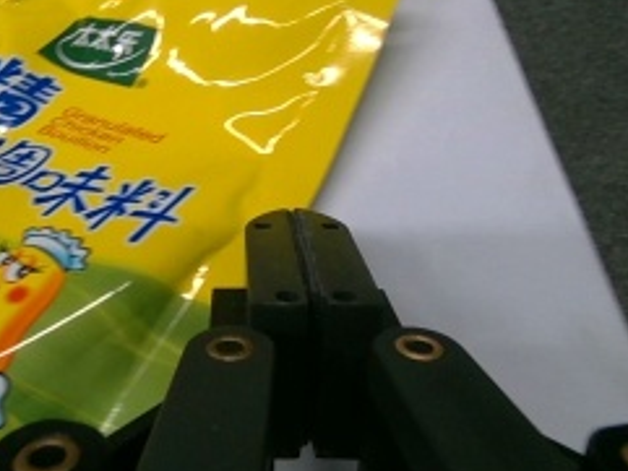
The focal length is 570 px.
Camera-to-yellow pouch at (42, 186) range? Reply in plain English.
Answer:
It's 5.7 inches away.
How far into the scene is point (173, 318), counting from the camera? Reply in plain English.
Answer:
The depth is 4.3 inches.
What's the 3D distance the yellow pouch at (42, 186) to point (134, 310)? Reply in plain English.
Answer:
The distance is about 2.3 inches.
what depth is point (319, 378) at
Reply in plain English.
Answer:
It's roughly 3.1 inches from the lens.
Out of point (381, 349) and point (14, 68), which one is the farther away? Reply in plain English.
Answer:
Point (14, 68), I'd say.
